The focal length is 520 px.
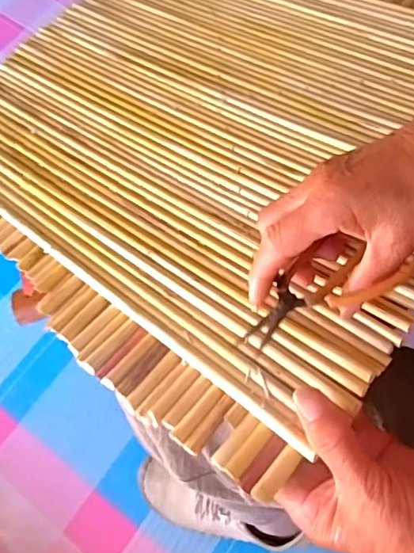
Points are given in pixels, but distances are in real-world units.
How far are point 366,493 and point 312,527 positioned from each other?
3.8cm

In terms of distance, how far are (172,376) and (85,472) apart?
0.47 meters

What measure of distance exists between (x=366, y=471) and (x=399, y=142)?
16.6 centimetres

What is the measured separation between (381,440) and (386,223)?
0.418 feet

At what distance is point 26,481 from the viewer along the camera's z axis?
29.56 inches

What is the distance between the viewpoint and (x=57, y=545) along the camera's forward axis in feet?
2.40

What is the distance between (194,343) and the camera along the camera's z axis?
1.085 ft

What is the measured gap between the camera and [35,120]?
1.633 feet

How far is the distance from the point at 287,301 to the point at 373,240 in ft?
0.19

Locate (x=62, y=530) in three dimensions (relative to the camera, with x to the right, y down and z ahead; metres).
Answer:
(-0.172, 0.309, 0.737)

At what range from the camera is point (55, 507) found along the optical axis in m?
0.74

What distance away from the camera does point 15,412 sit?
0.78 meters

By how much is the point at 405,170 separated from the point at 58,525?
26.23 inches

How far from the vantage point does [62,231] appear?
41.0cm

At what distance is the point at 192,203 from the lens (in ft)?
1.28

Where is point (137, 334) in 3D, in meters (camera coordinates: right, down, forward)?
(-0.041, 0.034, 0.350)

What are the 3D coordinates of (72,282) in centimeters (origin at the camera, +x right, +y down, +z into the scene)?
(-9.2, 0.0, 39.0)

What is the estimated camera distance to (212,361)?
0.32 meters
